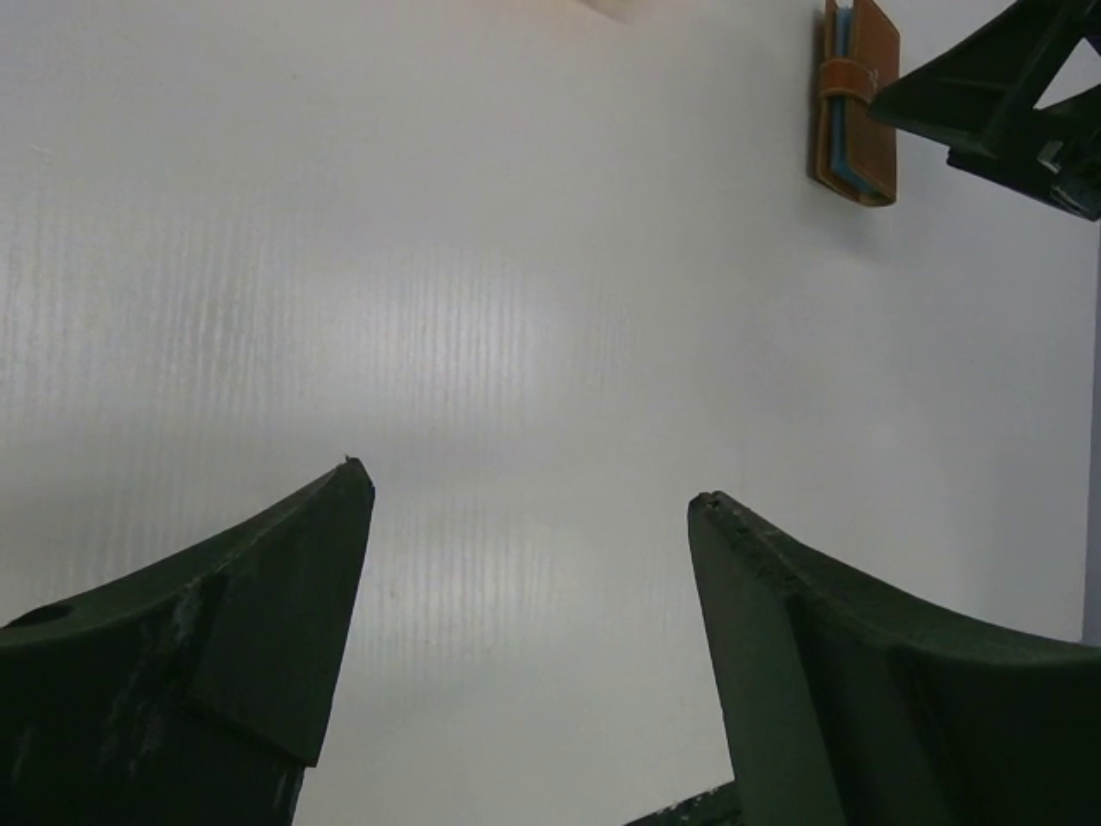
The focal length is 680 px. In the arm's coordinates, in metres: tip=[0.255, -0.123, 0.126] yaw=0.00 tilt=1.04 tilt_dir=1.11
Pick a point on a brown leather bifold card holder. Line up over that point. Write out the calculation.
Brown leather bifold card holder: pixel (854, 154)
Going straight down, the gripper lands at: (366, 479)
Offset right in the image ≈ 0.277 m
Offset up in the image ≈ 0.171 m
Image right, in the arm's axes = (cos(yaw), sin(yaw)) = (cos(0.00), sin(0.00)) = (1.000, 0.000)
Image up, in the arm's axes = (-sin(yaw), cos(yaw)) = (0.000, 1.000)
Move = offset right * image right + offset up * image up = 0.277 * (1.000, 0.000) + 0.171 * (0.000, 1.000) = (0.277, 0.171) m
Target = tip + move = (0.255, -0.123) + (0.277, 0.171) = (0.532, 0.048) m
Distance to move = sqrt(0.277^2 + 0.171^2) = 0.326 m
Lined up before moving (within 0.02 m)? 0.326 >= 0.02, so no
